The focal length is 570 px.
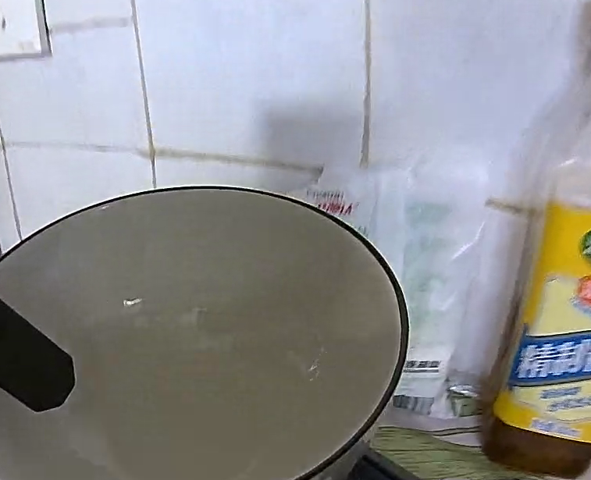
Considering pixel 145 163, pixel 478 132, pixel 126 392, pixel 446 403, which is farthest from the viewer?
pixel 145 163

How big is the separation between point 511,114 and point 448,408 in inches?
7.08

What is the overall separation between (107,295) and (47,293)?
0.060 feet

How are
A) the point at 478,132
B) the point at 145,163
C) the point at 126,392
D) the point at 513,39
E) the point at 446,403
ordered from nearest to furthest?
the point at 126,392, the point at 513,39, the point at 478,132, the point at 446,403, the point at 145,163

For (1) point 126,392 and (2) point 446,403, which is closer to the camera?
(1) point 126,392

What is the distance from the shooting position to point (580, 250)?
25.5 cm

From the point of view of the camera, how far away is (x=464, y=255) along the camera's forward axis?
320 mm

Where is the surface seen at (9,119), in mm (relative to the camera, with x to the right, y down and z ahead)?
(-226, -105, 428)

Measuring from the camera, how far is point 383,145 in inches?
13.31

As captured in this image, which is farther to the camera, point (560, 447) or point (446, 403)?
point (446, 403)

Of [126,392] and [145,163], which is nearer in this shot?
[126,392]

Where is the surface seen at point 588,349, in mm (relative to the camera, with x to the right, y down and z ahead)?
(154, 49, 271)

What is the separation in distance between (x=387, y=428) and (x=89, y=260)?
0.23m

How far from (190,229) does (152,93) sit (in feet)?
0.77

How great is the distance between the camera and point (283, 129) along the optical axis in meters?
0.36

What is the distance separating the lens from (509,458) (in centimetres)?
31.0

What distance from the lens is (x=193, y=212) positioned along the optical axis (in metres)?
0.17

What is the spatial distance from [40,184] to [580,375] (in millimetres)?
414

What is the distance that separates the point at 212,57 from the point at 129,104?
75mm

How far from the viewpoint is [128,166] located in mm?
408

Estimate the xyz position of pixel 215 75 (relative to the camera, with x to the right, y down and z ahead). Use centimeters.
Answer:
(-4.7, -10.4, 35.6)

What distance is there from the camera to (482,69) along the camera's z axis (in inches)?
11.77

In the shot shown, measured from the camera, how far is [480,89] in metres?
0.30
